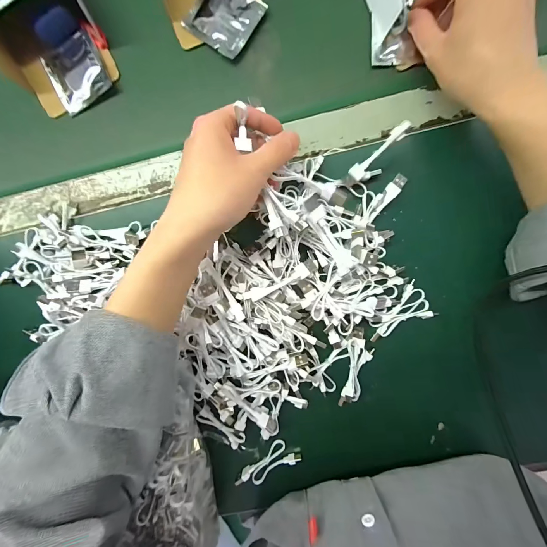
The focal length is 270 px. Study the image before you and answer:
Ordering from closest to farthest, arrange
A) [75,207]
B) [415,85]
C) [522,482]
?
1. [522,482]
2. [415,85]
3. [75,207]

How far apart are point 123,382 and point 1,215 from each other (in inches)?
11.64

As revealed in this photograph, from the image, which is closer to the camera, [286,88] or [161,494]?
[161,494]

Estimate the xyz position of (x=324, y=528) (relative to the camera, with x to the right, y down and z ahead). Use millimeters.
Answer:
(45, 227, 243)

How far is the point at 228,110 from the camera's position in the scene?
0.682 ft

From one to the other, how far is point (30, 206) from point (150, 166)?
0.495 ft

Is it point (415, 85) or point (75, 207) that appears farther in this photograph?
point (75, 207)

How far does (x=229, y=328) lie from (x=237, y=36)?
30.1 cm

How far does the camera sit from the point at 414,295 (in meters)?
0.29

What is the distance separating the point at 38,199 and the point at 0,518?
0.30m

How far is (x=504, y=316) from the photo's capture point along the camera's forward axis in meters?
0.30

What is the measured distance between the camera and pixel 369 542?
0.705 ft

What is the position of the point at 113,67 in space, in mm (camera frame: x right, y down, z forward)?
(-174, -224, 297)

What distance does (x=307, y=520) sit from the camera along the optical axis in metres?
0.26

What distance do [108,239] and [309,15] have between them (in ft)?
1.03

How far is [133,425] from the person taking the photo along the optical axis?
7.09 inches

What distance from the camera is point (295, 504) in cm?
28.0

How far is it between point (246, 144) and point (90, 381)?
20.0 cm

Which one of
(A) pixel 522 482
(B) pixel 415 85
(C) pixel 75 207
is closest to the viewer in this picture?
(A) pixel 522 482

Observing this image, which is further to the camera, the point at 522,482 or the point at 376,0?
the point at 376,0

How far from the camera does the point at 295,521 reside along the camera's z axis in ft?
0.84

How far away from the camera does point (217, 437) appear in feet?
1.08

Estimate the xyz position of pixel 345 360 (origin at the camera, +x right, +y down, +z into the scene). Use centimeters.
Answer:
(8.1, 9.8, 30.7)
